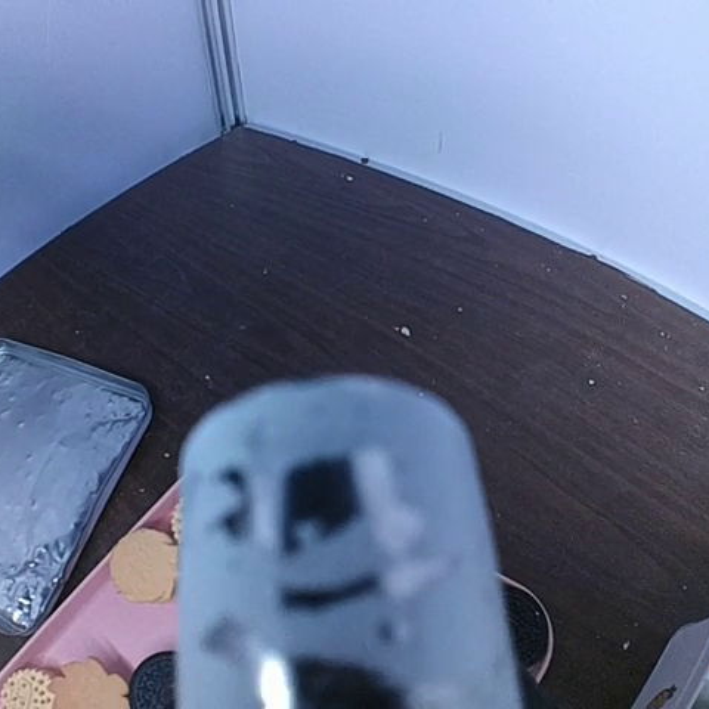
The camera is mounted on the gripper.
Operator: From the camera's view, would pushing the tan flower cookie @ (27, 690) on its left side make it slide toward the round tan cookie @ (145, 554)?
Robot: yes
Operator: Seen from the wrist camera, if the round tan cookie @ (145, 554) were carried over to a box held by the gripper, which way would the round tan cookie @ (145, 554) move, left or right?
Robot: right
Operator: Reading the image from its top edge downward, does the round tan cookie @ (145, 554) come after the tan flower cookie @ (27, 690)?
Robot: no
Operator: Is the gripper's right side, from the camera's view, the side facing the tan flower cookie @ (27, 690)?
Robot: no
